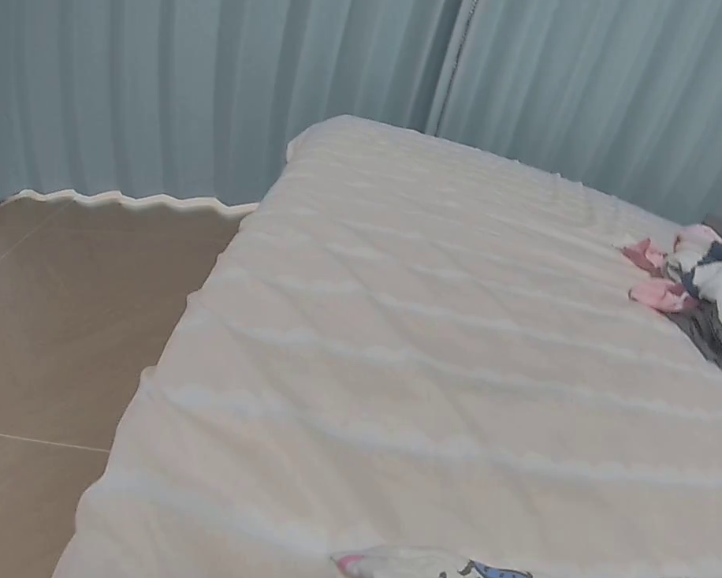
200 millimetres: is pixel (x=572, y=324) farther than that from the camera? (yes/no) Yes.
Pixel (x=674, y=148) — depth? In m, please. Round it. ~1.32 metres.
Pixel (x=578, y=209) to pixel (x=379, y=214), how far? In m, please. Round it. ~0.55 metres.
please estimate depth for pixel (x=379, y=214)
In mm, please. ~538 millimetres.
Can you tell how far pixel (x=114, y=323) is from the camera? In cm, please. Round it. ~93 centimetres.
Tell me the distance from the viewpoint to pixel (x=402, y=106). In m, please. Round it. ~1.33 metres.
